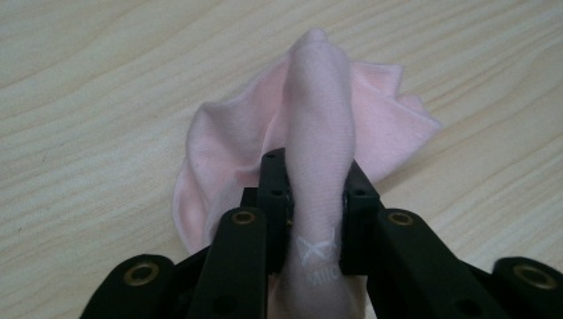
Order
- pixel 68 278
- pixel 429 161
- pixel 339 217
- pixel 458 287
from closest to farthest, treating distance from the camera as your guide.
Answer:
pixel 458 287, pixel 339 217, pixel 68 278, pixel 429 161

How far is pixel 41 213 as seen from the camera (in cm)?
10.7

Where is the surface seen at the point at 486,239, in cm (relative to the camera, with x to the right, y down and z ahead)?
(8.7, 3.4, 12.1)

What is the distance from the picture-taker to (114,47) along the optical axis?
0.125m

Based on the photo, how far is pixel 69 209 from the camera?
10.8cm

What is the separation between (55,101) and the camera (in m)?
0.117

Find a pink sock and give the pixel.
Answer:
[312,133]

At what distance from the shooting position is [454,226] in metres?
0.121

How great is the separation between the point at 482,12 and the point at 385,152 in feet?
0.337

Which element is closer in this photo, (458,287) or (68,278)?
(458,287)

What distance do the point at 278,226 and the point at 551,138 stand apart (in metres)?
0.144

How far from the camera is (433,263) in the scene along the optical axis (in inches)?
2.22

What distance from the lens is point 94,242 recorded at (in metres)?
0.106

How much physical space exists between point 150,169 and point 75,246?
38mm

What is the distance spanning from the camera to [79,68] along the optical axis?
0.398 feet

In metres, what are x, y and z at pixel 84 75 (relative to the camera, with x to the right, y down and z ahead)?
(-0.083, -0.036, 0.121)

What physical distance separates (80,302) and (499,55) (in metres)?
0.214

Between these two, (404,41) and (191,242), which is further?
(404,41)
